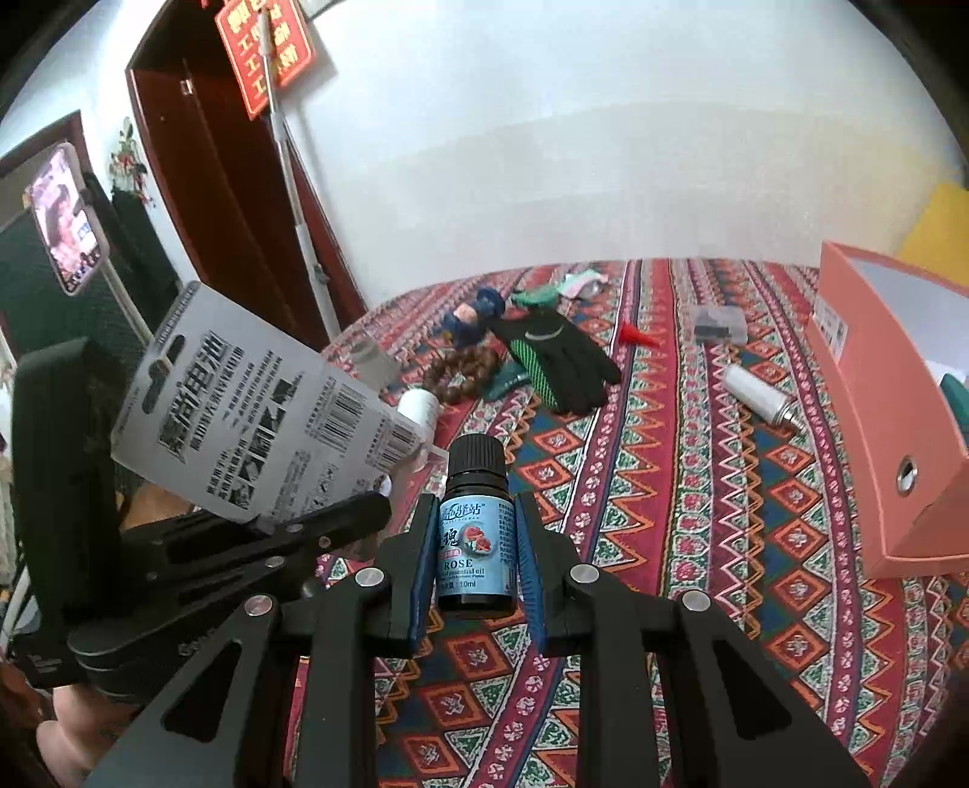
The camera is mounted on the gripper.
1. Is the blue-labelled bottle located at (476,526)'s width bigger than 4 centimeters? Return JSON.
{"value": false}
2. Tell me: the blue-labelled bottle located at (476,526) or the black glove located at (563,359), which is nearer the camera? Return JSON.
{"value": "blue-labelled bottle"}
